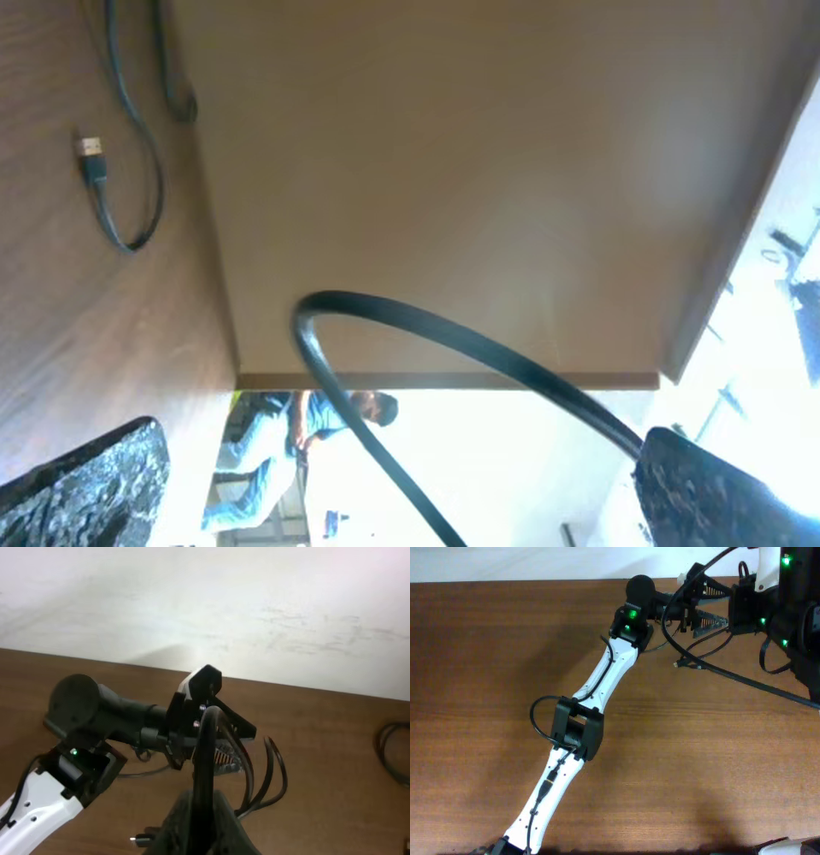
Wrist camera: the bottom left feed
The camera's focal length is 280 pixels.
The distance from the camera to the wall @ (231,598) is forty-six centimetres.
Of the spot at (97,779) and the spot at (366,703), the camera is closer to the spot at (97,779).
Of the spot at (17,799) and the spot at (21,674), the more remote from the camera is the spot at (21,674).
